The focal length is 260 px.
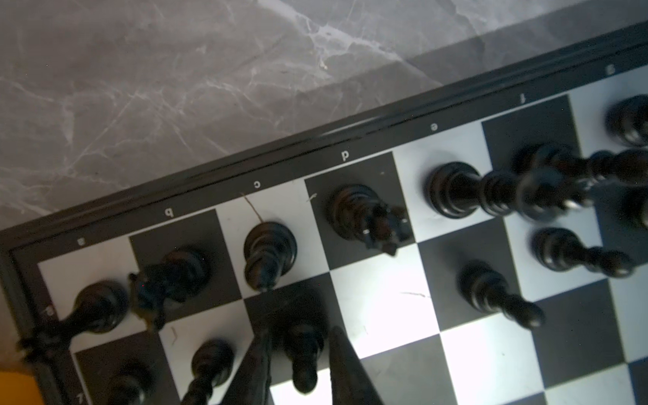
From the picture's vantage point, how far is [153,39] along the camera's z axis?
10.7 centimetres

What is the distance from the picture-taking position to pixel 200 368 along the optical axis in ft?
0.299

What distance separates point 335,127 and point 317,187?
0.073ft

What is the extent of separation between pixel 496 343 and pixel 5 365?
22.1cm

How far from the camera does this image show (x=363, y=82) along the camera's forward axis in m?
0.118

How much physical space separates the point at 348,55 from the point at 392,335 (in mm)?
114

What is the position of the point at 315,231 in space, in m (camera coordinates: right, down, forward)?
(-0.004, 0.010, 0.100)

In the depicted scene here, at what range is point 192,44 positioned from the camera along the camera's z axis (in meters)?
0.109

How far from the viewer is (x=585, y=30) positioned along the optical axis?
0.418ft

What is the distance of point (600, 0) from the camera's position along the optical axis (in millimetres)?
127

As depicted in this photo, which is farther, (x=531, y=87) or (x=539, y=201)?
(x=531, y=87)

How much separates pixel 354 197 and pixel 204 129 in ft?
0.245

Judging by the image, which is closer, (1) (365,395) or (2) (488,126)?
(1) (365,395)

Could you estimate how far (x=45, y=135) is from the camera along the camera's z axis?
105 millimetres

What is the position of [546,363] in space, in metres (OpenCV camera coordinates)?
(0.090, 0.061, 0.115)

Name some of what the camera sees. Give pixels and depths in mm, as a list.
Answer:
- black pawn [301, 353]: 90 mm

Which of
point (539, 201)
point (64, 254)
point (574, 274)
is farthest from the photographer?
point (574, 274)

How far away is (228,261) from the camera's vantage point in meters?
0.098
